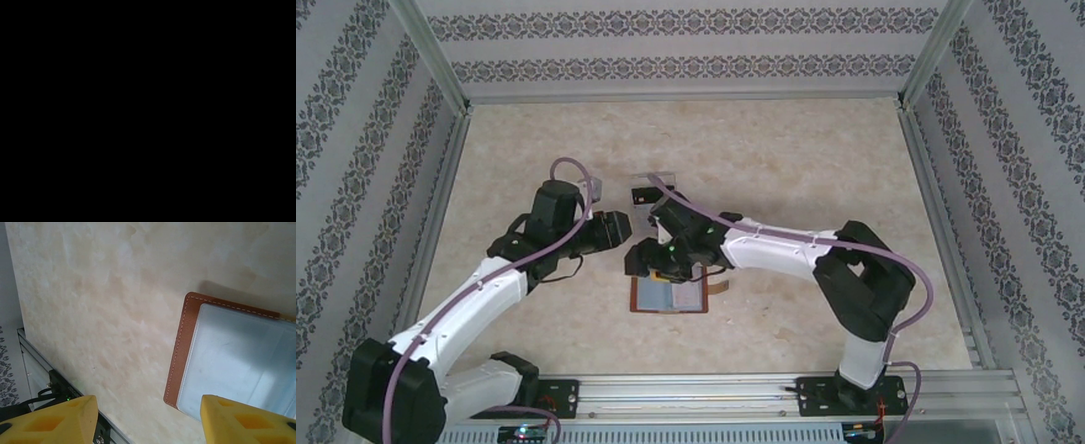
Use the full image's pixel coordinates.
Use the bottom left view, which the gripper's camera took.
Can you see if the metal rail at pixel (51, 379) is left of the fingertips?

Yes

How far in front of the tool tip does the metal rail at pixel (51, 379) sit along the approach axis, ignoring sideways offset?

Approx. 245 mm.

